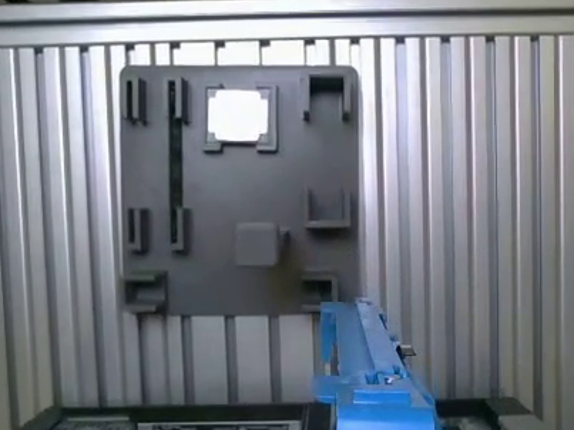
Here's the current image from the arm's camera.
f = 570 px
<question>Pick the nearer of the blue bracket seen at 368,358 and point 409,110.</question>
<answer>blue bracket seen at 368,358</answer>
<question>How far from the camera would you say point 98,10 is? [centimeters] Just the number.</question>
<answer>51.4</answer>
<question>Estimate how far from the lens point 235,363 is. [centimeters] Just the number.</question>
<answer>49.5</answer>
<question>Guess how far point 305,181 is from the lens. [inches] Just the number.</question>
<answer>19.3</answer>
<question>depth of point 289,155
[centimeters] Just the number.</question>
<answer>49.4</answer>
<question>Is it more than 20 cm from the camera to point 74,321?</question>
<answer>yes</answer>
